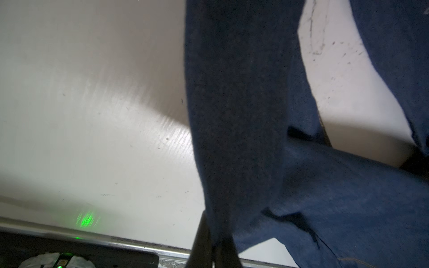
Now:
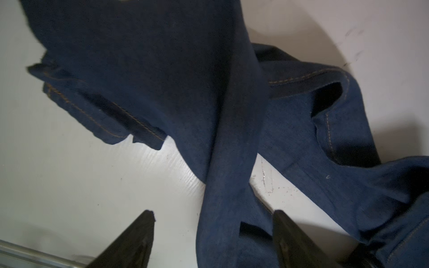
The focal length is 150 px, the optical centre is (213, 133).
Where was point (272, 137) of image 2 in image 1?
out of view
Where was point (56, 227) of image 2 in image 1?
out of view
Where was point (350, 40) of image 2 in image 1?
out of view
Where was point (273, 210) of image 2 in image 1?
[314, 95]
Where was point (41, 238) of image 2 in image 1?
out of view
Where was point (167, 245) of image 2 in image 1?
[131, 168]
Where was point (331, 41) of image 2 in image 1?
out of view
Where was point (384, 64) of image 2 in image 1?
out of view
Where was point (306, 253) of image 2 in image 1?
on the gripper
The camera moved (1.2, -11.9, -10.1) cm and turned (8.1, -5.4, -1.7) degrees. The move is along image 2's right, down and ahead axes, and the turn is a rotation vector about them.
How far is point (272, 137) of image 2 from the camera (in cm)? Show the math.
Same point in image 1: out of view, so can't triangulate
Depth by eye ≈ 18.6 cm
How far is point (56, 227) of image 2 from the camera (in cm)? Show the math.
Same point in image 1: out of view, so can't triangulate
Depth by eye ≈ 21.3 cm
